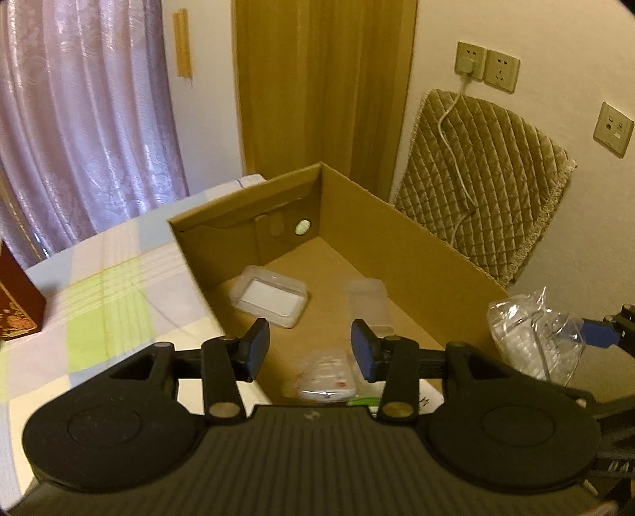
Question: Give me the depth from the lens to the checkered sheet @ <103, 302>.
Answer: 356 mm

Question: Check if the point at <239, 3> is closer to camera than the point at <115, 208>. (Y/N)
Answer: Y

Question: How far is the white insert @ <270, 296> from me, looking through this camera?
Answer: 372 mm

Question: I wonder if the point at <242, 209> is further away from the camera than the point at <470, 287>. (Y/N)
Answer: Y

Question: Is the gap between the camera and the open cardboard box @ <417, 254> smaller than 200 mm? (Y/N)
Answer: N

